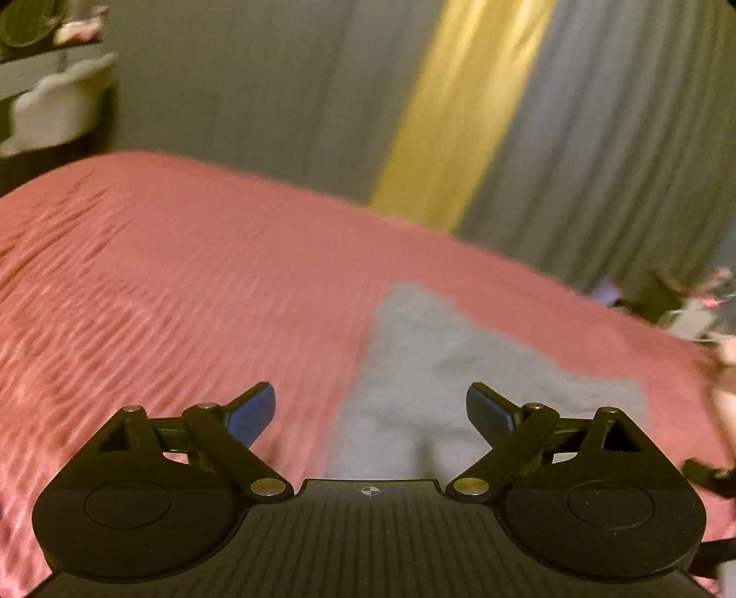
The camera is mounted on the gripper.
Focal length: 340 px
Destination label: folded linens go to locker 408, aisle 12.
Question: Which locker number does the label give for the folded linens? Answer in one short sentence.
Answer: The folded linens go to locker 408.

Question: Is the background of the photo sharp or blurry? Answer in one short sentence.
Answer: The background is blurry.

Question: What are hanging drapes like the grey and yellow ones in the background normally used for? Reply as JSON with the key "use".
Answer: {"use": "covering a window"}

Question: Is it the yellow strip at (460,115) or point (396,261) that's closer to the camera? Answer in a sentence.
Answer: I'd say point (396,261).

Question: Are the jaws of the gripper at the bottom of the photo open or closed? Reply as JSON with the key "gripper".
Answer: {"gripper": "open"}

